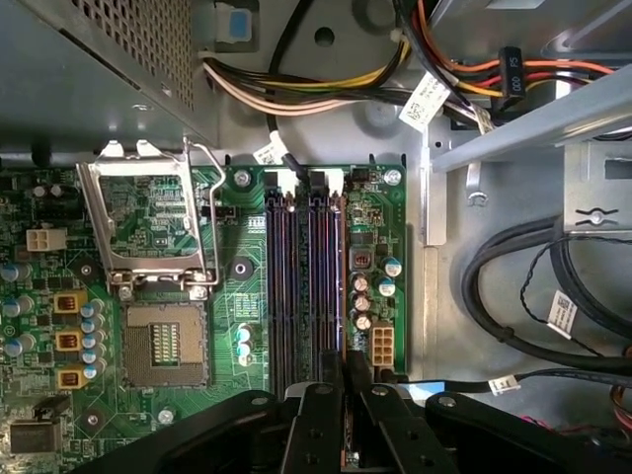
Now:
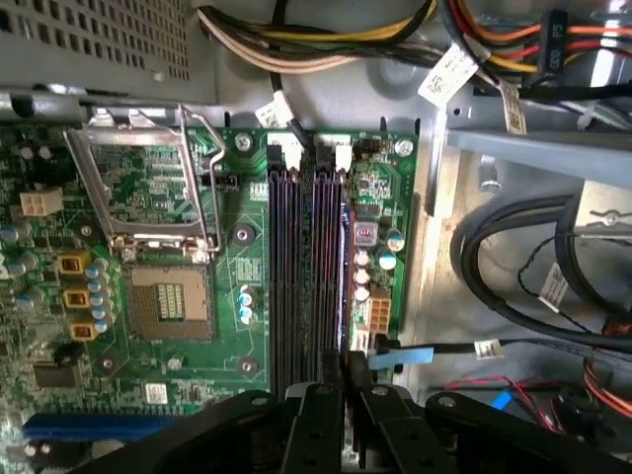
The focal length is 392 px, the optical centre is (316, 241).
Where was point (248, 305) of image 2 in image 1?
[245, 342]
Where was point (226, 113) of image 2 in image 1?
[227, 155]
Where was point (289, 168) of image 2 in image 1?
[285, 194]
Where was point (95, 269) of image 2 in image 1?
[90, 307]
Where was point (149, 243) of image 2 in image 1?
[148, 277]
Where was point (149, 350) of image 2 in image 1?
[139, 401]
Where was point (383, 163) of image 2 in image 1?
[374, 192]
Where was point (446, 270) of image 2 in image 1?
[449, 304]
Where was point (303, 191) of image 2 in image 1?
[299, 221]
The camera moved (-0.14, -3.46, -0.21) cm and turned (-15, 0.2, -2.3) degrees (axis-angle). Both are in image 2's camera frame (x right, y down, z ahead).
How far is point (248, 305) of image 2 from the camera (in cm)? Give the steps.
Same point in image 1: (245, 342)
Lens distortion: small
Without the rotation = (245, 342) rotated by (15, -0.2, 2.3) degrees = (244, 234)
Parallax in y = 234 - 305 = -71 px
Pixels from centre = 234 - 241 = -7 px
Depth = (focal length · move down - pixels from centre · move ahead) / parallax = (392 · (-3.46) - (-7) · (-0.21)) / (-71) = (-1356.32 - 1.47) / (-71) = -1357.79 / (-71) = 19.1 cm
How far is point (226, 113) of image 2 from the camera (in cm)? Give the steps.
Same point in image 1: (227, 155)
Lens distortion: small
Without the rotation = (227, 155) rotated by (15, -0.2, 2.3) degrees = (223, 34)
Parallax in y = 34 - 113 = -79 px
Pixels from centre = 34 - 241 = -207 px
Depth = (focal length · move down - pixels from centre · move ahead) / parallax = (392 · (-3.46) - (-207) · (-0.21)) / (-79) = (-1356.32 - 43.47) / (-79) = -1399.79 / (-79) = 17.7 cm
